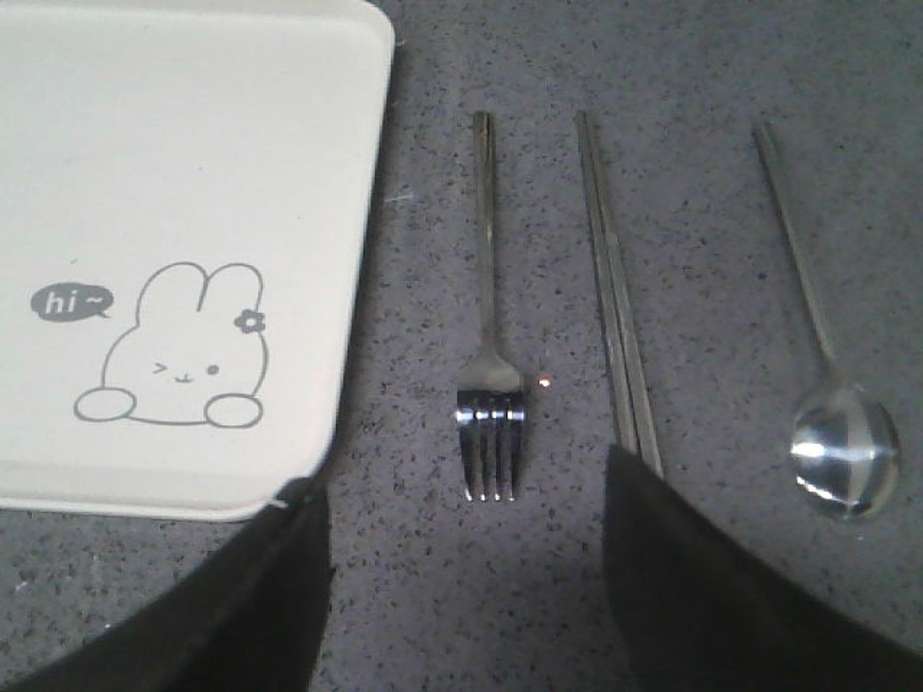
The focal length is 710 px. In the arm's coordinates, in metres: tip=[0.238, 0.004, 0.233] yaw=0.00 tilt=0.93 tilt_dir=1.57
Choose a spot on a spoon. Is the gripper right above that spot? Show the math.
Spoon: at (844, 450)
Where the gripper would land: (476, 649)
Error right in the picture ~ 0.130 m
Error up in the picture ~ 0.062 m
Picture right, in the arm's axes = (cos(yaw), sin(yaw)) = (cos(0.00), sin(0.00)) = (1.000, 0.000)
Picture up, in the arm's axes = (-sin(yaw), cos(yaw)) = (0.000, 1.000)
Move = error right * picture right + error up * picture up = 0.130 * (1.000, 0.000) + 0.062 * (0.000, 1.000) = (0.130, 0.062) m
New position = tip + move = (0.238, 0.004) + (0.130, 0.062) = (0.368, 0.066) m
Length of the move = sqrt(0.130**2 + 0.062**2) = 0.144 m
Lined up (within 0.02 m)? 0.144 >= 0.02, so no
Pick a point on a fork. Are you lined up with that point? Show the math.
Fork: at (492, 392)
Where the gripper would land: (476, 649)
Error right in the picture ~ 0.008 m
Error up in the picture ~ 0.082 m
Picture right, in the arm's axes = (cos(yaw), sin(yaw)) = (cos(0.00), sin(0.00)) = (1.000, 0.000)
Picture up, in the arm's axes = (-sin(yaw), cos(yaw)) = (0.000, 1.000)
Move = error right * picture right + error up * picture up = 0.008 * (1.000, 0.000) + 0.082 * (0.000, 1.000) = (0.008, 0.082) m
New position = tip + move = (0.238, 0.004) + (0.008, 0.082) = (0.246, 0.086) m
Length of the move = sqrt(0.008**2 + 0.082**2) = 0.082 m
Lined up (within 0.02 m)? 0.082 >= 0.02, so no
